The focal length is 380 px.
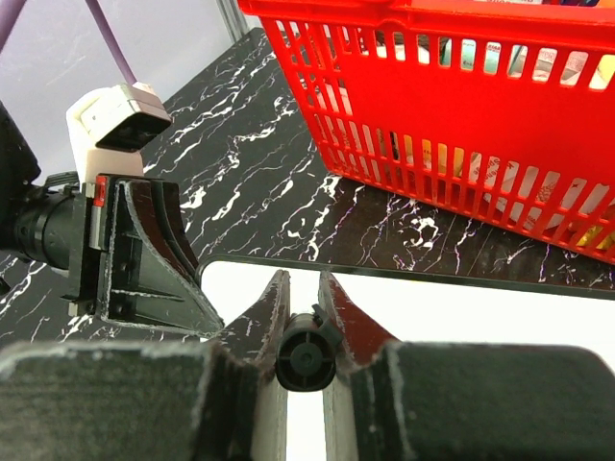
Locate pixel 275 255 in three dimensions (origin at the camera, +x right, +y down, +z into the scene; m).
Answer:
(-0.041, 0.025, 0.434)

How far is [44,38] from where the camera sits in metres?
0.535

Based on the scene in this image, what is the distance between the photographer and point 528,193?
32.1 cm

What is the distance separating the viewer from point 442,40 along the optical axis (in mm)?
291

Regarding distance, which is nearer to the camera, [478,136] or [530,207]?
[478,136]

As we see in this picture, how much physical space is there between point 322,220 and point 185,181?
0.727ft

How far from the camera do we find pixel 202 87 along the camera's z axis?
684 millimetres

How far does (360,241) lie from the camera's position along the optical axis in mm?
420

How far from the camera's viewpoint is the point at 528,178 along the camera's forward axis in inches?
12.18

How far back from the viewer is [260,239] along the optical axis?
0.452m

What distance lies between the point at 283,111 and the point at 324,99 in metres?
0.241

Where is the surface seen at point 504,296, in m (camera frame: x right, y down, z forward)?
(0.110, 0.035, 0.213)

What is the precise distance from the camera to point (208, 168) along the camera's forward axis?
0.547 m

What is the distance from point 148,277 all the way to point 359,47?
0.763 ft

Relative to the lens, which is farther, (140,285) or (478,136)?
(478,136)

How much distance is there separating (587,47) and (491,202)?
16.9 cm

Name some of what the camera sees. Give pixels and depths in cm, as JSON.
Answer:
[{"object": "marker", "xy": [306, 358], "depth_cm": 8.9}]

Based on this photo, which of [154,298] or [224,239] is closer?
[154,298]
